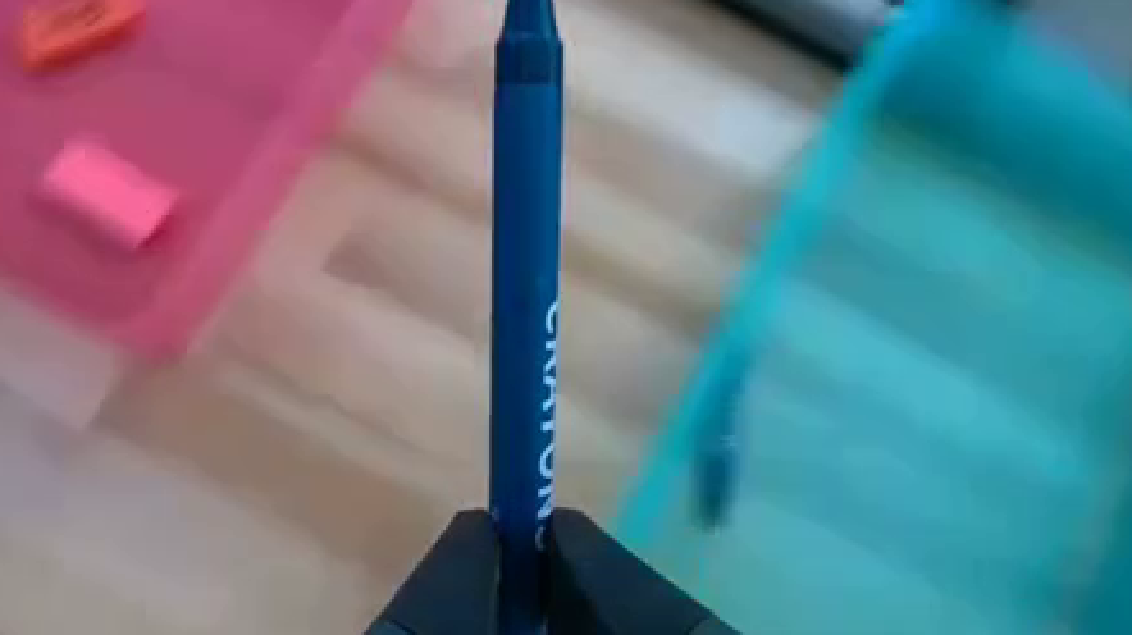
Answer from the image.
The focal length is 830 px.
**Relative to the orange eraser at (70,24), which way is the blue crayon in the photo: right or left?
(A) right
(B) left**
(A) right

**From what you can see, is the pink eraser at (93,183) narrow enough to fit between fingers opened to 7 cm?
(A) Yes
(B) No**
(A) Yes

**Measured from the camera, is the orange eraser at (70,24) closer or farther than the blue crayon?
(A) closer
(B) farther**
(B) farther

**To be placed on the orange eraser at (70,24), does the pink eraser at (93,183) have to go down or up in the frame?
(A) up
(B) down**
(A) up

